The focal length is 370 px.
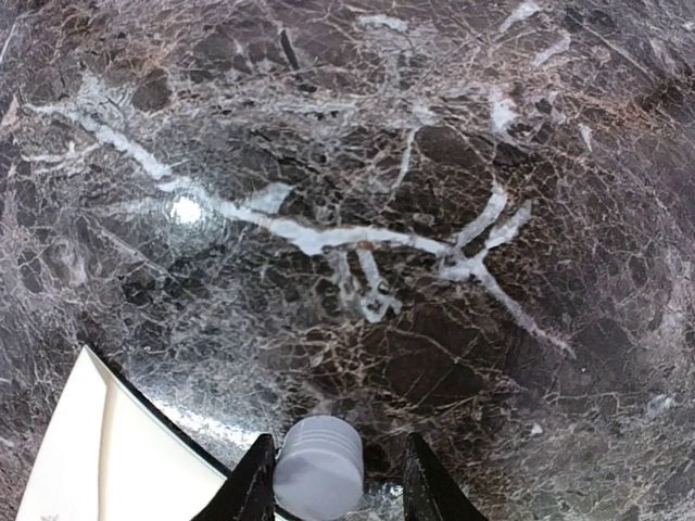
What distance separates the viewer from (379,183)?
102 mm

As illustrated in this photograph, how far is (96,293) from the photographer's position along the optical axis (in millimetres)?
109

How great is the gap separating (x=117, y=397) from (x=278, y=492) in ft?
0.216

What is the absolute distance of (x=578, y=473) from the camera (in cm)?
9.7

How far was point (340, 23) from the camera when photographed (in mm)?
103

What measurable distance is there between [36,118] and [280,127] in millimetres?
111

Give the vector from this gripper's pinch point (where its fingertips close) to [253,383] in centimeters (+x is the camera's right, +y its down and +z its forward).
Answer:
(-2.5, -1.6, 1.1)

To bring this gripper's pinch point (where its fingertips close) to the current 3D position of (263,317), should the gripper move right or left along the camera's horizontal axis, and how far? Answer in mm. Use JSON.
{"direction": "left", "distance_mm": 22}

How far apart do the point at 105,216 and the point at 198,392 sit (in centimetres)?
6.6

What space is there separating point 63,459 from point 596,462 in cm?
20.6

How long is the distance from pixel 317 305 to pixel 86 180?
3.68 inches

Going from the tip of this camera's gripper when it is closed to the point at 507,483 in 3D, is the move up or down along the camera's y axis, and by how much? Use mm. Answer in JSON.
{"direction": "down", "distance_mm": 21}

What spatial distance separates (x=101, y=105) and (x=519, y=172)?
144mm

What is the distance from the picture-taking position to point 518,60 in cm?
9.9

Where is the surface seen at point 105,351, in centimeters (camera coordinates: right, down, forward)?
(-8.0, 3.1, 10.9)

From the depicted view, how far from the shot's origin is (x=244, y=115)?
4.14 inches

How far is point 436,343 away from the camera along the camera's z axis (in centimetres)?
10.1

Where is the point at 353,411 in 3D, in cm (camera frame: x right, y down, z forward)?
(0.5, 4.4, 10.3)

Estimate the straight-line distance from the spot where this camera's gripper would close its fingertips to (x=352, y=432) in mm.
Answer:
8

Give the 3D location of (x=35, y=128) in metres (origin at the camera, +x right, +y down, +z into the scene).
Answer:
(-0.125, -0.055, 0.112)

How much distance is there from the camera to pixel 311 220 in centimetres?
10.4

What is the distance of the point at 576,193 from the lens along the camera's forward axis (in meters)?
0.098
